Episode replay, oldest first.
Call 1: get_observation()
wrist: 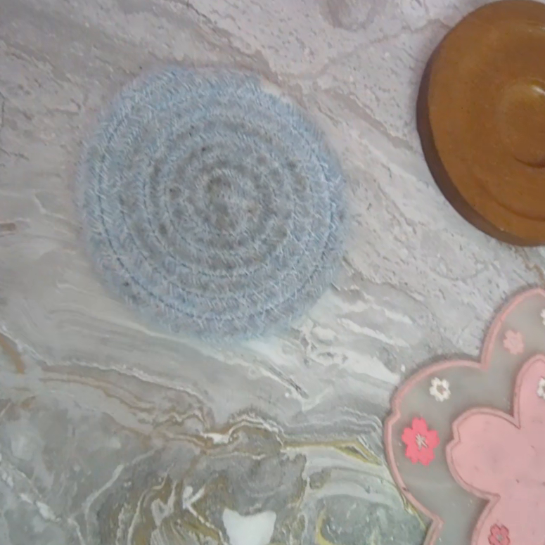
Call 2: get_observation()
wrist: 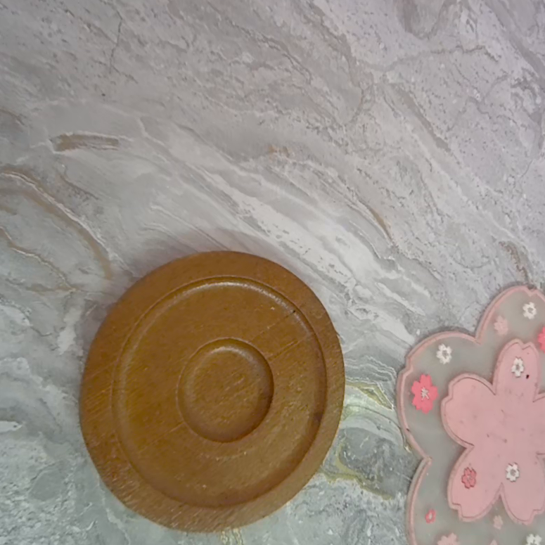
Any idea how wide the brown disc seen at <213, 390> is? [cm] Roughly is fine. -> 11cm
